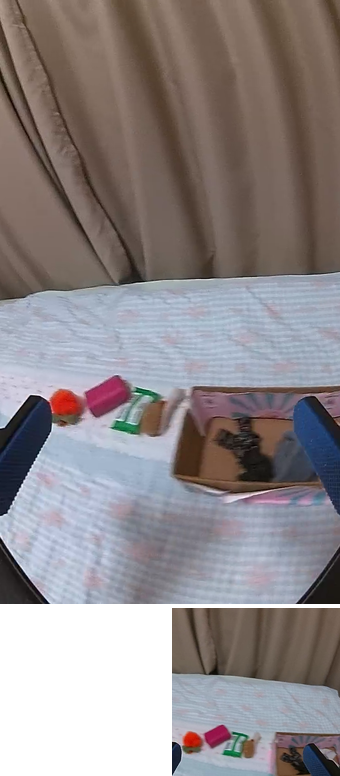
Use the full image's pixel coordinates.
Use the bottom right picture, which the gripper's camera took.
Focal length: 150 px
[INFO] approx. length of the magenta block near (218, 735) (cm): 11
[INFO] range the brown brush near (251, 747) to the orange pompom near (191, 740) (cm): 23
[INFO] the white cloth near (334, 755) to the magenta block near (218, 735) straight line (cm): 51
